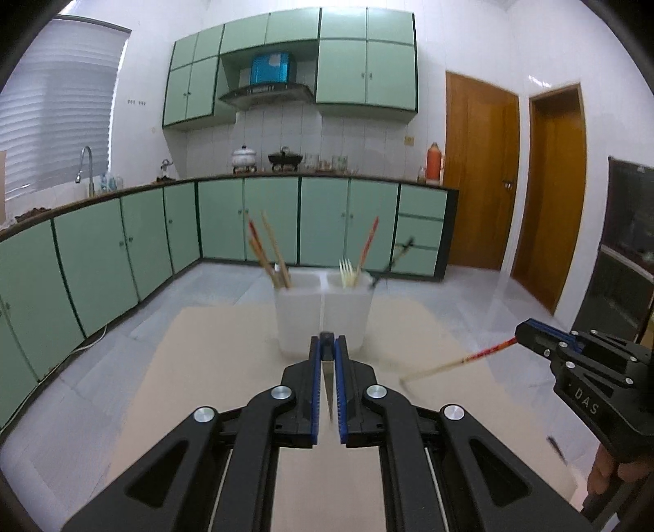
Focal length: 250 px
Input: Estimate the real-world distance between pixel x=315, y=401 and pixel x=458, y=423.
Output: 50 millimetres
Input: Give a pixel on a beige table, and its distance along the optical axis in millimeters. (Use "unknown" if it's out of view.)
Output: x=196, y=377, 326 millimetres
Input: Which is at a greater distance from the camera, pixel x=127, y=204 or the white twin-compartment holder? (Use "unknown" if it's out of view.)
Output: Pixel x=127, y=204
